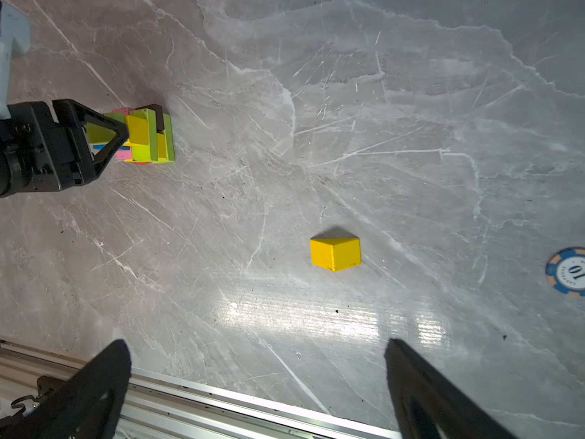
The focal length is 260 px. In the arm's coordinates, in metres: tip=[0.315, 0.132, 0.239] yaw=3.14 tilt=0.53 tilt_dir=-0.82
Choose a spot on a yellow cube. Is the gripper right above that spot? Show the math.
Yellow cube: pixel (335, 254)
Where the gripper would land: (325, 232)
Error right in the image: about 0.014 m
Error up in the image: about -0.017 m
Image right, in the arm's axes = (cos(yaw), sin(yaw)) = (cos(3.14), sin(3.14)) = (-1.000, 0.002)
Image up, in the arm's axes = (-sin(yaw), cos(yaw)) = (-0.002, -1.000)
Move = error right * image right + error up * image up = 0.014 * (-1.000, 0.002) + (-0.017) * (-0.002, -1.000) = (-0.014, 0.017) m
Goal = tip + move = (0.315, 0.132) + (-0.014, 0.017) = (0.301, 0.149) m
Distance to move = sqrt((-0.014)^2 + 0.017^2) = 0.022 m
Lined up (within 0.02 m)? 0.022 >= 0.02, so no
